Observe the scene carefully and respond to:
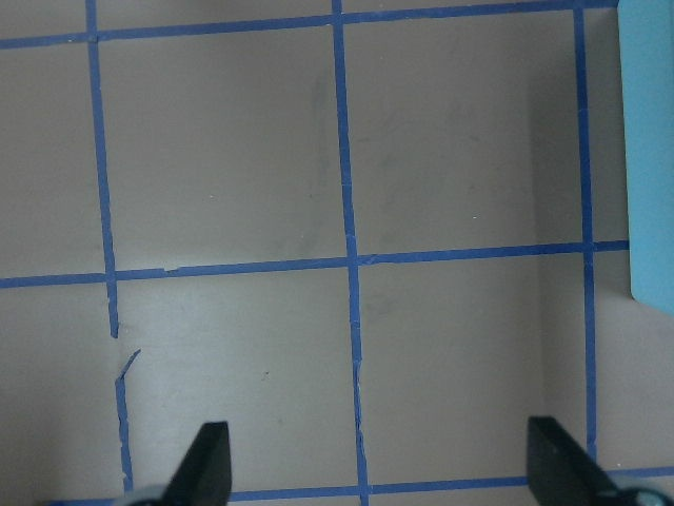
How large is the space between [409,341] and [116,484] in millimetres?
343

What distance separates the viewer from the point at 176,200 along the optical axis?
0.491m

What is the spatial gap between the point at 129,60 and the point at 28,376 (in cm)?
33.9

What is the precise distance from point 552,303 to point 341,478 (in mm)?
283

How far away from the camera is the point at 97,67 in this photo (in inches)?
18.97

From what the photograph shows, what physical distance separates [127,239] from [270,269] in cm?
14.7

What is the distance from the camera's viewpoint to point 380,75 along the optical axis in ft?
1.581

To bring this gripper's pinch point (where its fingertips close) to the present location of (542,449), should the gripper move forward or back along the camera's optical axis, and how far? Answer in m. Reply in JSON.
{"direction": "back", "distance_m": 0.026}

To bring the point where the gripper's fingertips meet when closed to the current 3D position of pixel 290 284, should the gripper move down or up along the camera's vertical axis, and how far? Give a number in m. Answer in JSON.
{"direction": "up", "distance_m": 0.025}

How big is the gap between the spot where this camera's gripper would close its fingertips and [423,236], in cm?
34.8

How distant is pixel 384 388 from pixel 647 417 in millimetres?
275

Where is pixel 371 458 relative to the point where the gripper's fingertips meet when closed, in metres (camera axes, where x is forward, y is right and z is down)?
(0.348, 0.018, 0.157)

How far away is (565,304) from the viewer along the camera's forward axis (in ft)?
1.630

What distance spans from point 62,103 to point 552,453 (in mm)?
528

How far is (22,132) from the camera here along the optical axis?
0.486m

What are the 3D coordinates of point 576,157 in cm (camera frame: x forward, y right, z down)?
(48.7, 23.4, -9.2)

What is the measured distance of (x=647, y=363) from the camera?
500mm

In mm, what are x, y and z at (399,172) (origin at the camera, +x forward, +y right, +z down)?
(488, 56, -78)

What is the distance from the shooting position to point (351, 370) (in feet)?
1.645

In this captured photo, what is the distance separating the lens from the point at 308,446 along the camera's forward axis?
1.663ft

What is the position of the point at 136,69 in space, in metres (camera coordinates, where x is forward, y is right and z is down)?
(0.482, -0.205, -0.179)

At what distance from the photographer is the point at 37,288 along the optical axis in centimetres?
49.6
